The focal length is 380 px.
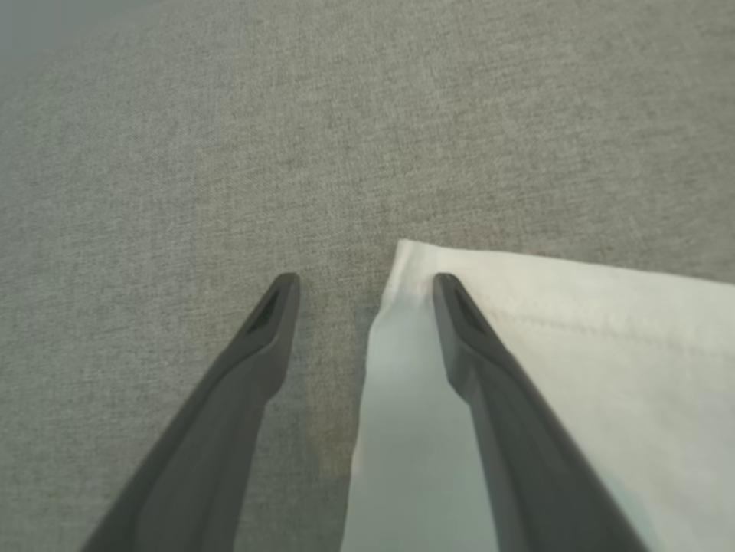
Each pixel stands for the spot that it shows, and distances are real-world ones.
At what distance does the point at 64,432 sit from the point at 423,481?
0.112 m

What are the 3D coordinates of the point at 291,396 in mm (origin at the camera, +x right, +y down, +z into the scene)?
(-21, 33, 104)

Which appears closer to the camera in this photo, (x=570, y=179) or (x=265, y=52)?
(x=570, y=179)

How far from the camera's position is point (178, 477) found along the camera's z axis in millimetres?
56

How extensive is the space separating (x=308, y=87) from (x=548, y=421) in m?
0.119

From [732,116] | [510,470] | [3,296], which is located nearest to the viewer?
[510,470]

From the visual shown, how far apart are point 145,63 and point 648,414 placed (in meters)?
0.204

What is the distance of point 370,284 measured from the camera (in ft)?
0.347

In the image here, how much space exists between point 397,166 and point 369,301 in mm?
42

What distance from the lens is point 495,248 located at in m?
0.102

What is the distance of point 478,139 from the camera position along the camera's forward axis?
110mm

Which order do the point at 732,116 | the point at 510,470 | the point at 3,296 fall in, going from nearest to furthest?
the point at 510,470, the point at 732,116, the point at 3,296

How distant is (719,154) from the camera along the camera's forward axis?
99mm

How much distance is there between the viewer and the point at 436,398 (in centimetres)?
9.8

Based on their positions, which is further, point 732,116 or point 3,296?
point 3,296

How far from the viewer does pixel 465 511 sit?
3.65 inches

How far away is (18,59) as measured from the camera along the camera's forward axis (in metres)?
0.161

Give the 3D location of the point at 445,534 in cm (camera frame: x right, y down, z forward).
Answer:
(1.9, 6.4, 9.3)

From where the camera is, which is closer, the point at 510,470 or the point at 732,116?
the point at 510,470

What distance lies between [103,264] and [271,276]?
0.202 feet

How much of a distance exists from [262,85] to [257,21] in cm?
3.4

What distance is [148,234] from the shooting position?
12.1 cm

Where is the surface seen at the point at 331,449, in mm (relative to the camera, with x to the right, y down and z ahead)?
(-9, 46, 100)
